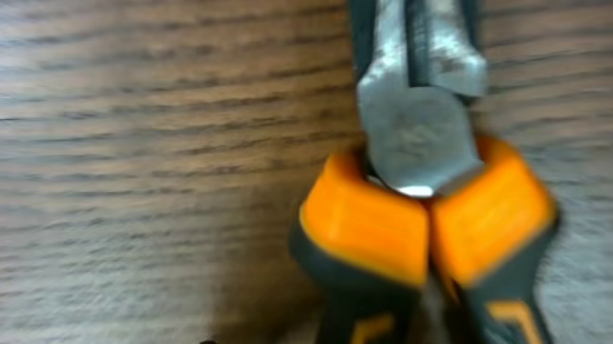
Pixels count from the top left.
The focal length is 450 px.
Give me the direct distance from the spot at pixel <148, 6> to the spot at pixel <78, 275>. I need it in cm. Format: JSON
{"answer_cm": 5.4}
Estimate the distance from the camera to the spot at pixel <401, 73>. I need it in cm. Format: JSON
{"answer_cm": 6.3}
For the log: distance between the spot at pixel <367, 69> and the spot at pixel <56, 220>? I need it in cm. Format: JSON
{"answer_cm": 6.5}
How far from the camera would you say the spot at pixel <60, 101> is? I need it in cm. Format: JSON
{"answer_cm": 7.8}
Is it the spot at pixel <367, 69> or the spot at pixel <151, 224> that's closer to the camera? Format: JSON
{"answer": "spot at pixel <367, 69>"}
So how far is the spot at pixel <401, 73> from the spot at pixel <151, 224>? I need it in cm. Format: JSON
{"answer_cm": 5.4}
